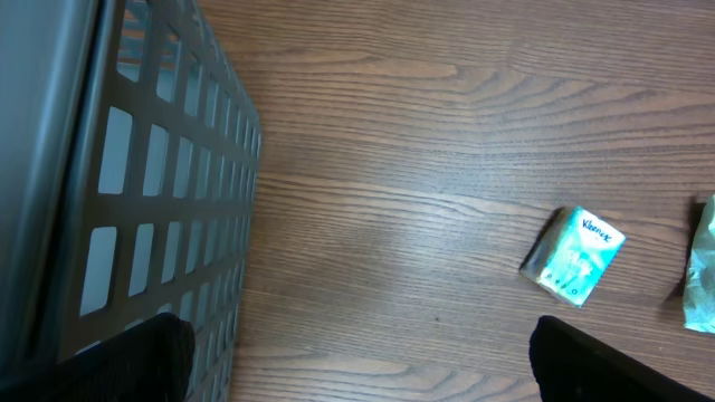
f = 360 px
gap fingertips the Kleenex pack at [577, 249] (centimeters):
28.1
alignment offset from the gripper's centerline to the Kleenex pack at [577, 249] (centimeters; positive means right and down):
[18.6, 9.9]
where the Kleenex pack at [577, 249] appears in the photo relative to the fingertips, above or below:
above
